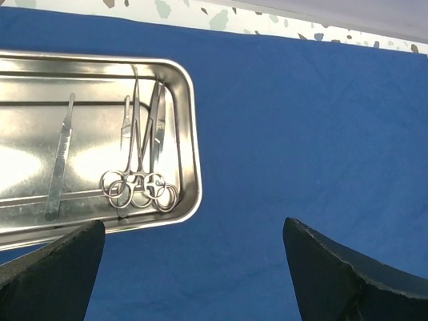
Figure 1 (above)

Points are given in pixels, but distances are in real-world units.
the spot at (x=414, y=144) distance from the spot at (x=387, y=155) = 0.07 metres.
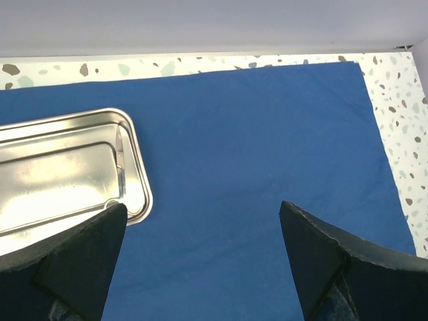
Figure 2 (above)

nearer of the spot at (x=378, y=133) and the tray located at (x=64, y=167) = The tray located at (x=64, y=167).
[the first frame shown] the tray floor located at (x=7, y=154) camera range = 0.28 metres.
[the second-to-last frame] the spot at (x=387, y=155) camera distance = 0.49 metres.
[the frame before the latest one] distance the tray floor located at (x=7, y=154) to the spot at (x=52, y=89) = 0.07 metres.
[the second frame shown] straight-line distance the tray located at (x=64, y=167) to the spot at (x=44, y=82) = 0.13 metres.
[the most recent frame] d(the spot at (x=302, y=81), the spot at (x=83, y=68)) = 0.39 metres.
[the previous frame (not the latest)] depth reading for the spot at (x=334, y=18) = 0.47 metres.
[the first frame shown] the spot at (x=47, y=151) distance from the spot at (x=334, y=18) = 0.43 metres.
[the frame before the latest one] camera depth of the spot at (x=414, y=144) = 0.52 metres.
